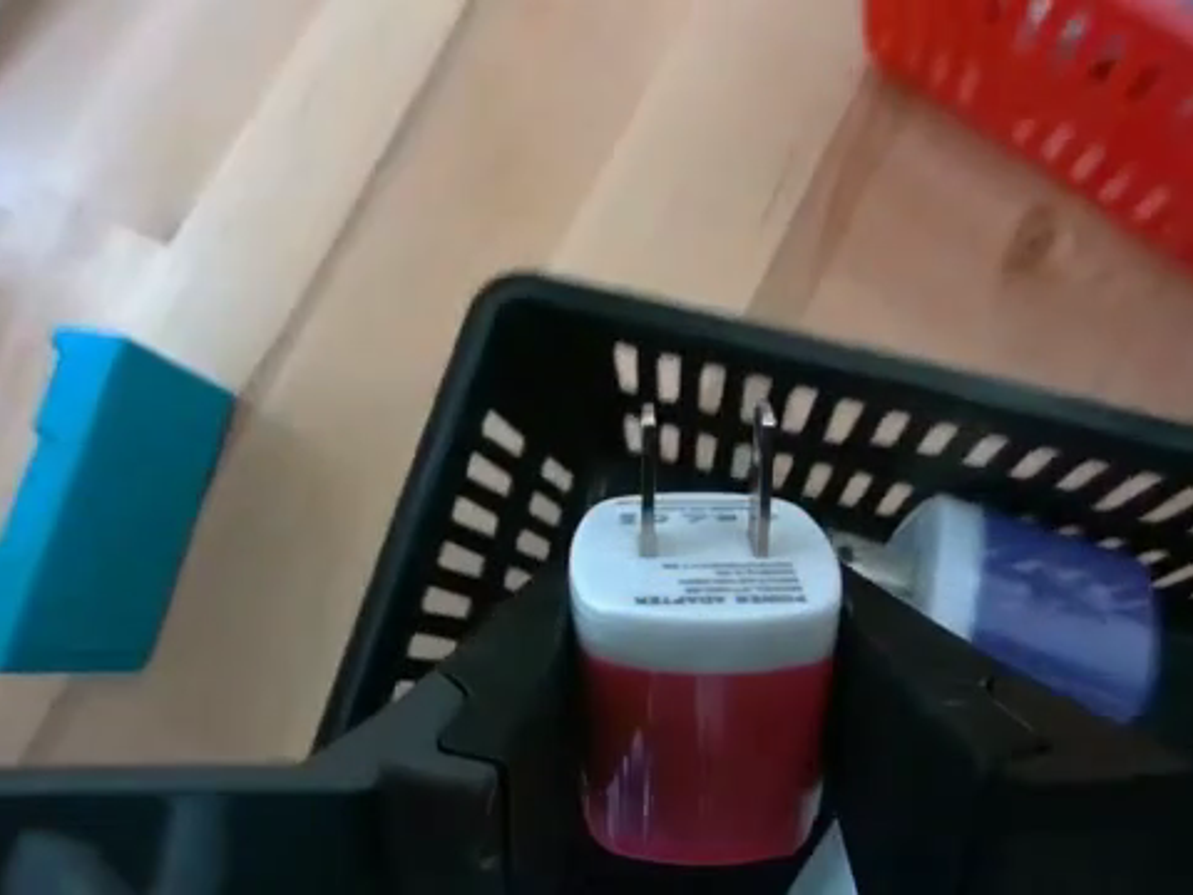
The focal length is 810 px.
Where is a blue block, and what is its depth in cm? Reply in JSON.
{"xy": [80, 508], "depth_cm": 14.5}
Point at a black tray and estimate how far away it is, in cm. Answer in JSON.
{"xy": [816, 374], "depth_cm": 11.1}
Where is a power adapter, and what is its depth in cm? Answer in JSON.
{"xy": [704, 660], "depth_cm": 8.0}
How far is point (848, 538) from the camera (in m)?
0.141
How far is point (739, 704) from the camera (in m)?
0.081
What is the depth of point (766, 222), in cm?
17.4
